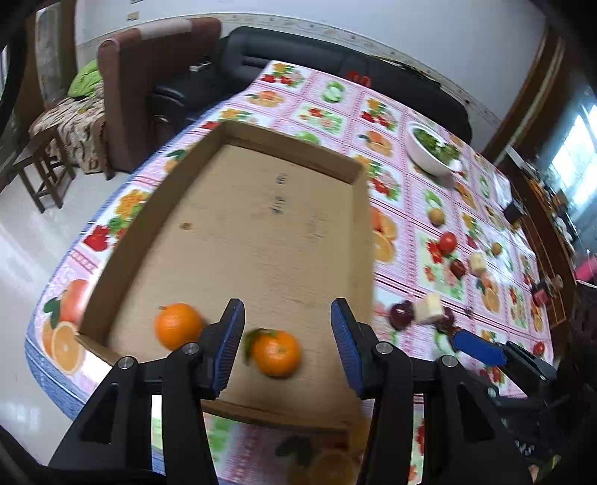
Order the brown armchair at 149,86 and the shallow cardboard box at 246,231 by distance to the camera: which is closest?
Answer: The shallow cardboard box is the nearer one.
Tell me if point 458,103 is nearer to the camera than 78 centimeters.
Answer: No
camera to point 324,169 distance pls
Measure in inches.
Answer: I'd say 12.0 inches.
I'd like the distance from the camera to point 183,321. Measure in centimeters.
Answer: 13.3 centimeters or so.
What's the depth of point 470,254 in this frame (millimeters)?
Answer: Approximately 301 millimeters.
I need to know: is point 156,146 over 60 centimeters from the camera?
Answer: Yes
